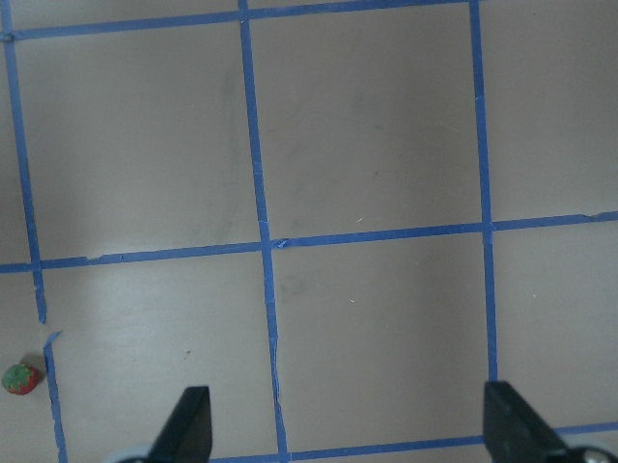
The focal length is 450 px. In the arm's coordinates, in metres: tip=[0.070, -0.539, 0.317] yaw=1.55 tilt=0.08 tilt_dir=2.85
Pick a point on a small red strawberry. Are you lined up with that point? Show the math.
Small red strawberry: at (22, 376)
Spot straight below the gripper: (318, 279)
Error right in the image ≈ -0.308 m
Error up in the image ≈ -0.089 m
Image right, in the arm's axes = (cos(yaw), sin(yaw)) = (cos(1.55), sin(1.55)) = (0.021, 1.000)
Image up, in the arm's axes = (-sin(yaw), cos(yaw)) = (-1.000, 0.021)
Move = error right × image right + error up × image up = -0.308 × (0.021, 1.000) + (-0.089) × (-1.000, 0.021) = (0.083, -0.310) m
New position = tip + move = (0.070, -0.539) + (0.083, -0.310) = (0.153, -0.849) m
Length of the move = √(0.083² + (-0.310)²) = 0.321 m
Lined up (within 0.02 m)? 0.321 ≥ 0.02, so no
